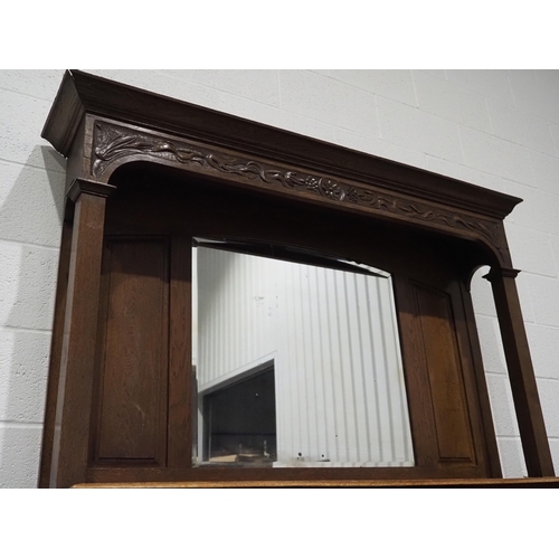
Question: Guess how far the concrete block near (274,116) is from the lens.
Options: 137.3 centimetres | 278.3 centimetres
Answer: 278.3 centimetres

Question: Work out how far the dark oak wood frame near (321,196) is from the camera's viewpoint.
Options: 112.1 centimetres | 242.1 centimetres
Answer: 242.1 centimetres

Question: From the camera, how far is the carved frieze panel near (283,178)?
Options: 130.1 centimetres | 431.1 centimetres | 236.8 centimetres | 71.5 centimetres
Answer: 236.8 centimetres

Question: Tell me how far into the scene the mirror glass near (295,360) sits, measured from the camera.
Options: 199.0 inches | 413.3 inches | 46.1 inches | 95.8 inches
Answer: 95.8 inches

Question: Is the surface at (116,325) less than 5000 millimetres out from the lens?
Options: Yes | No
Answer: Yes

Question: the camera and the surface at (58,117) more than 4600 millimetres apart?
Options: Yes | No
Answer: No

